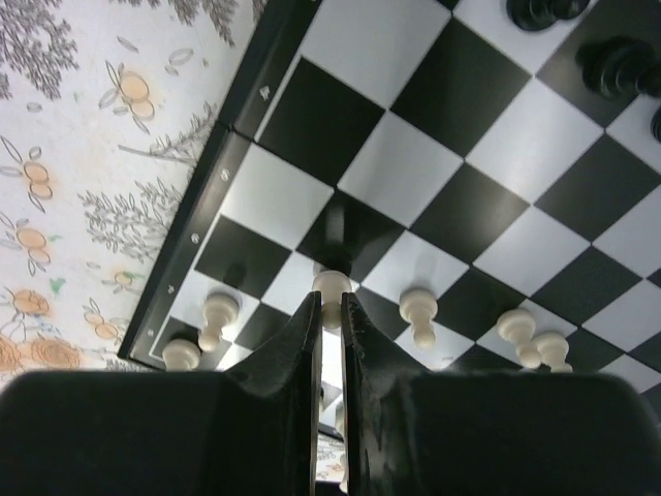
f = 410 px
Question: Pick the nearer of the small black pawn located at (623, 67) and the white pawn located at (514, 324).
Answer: the small black pawn

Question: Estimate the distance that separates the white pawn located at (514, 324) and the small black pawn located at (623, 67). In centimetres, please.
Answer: 10.1 centimetres

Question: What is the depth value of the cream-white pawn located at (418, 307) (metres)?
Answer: 0.166 metres

